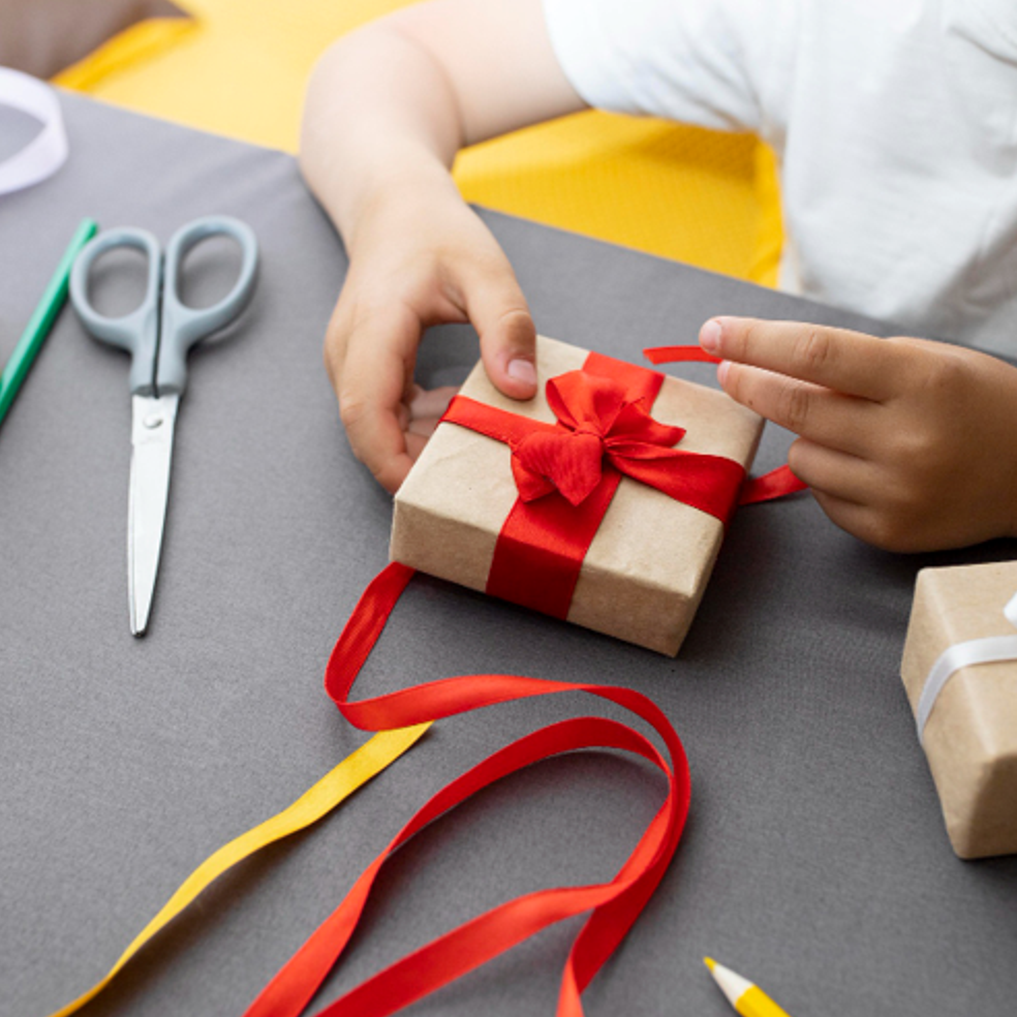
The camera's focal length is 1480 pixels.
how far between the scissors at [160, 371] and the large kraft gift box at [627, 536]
159 mm

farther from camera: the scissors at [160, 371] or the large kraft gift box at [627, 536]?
the scissors

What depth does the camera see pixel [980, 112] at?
487 mm

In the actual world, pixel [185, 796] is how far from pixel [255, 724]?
25 mm

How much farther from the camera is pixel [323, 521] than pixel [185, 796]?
61 mm

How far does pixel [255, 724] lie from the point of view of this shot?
358 mm

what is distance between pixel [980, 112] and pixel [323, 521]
259 mm

